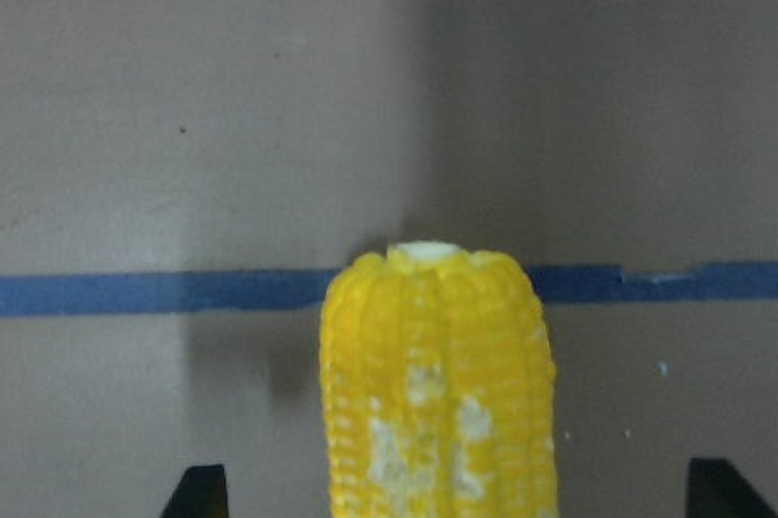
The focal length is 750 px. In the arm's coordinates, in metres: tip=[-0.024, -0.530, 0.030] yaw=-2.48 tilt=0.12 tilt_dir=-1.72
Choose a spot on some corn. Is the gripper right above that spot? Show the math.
Corn: at (437, 369)
Going straight down, the gripper lands at: (451, 480)
Offset right in the image ≈ -0.005 m
Offset up in the image ≈ 0.028 m
Image right, in the arm's axes = (cos(yaw), sin(yaw)) = (cos(-2.48), sin(-2.48)) = (-0.789, -0.614)
Image up, in the arm's axes = (-sin(yaw), cos(yaw)) = (0.614, -0.789)
Move = offset right × image right + offset up × image up = -0.005 × (-0.789, -0.614) + 0.028 × (0.614, -0.789) = (0.021, -0.019) m
Target = tip + move = (-0.024, -0.530) + (0.021, -0.019) = (-0.003, -0.549) m
Length of the move = √(0.021² + (-0.019)²) = 0.028 m
Lined up (within 0.02 m)? 0.028 ≥ 0.02, so no
